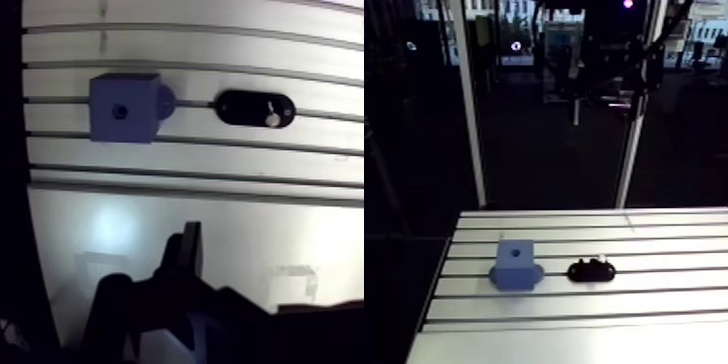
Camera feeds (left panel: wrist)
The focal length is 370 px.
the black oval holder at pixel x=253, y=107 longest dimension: 107 millimeters.
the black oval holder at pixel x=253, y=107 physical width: 45 millimeters.
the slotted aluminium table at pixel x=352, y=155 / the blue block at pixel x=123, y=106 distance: 323 millimeters.
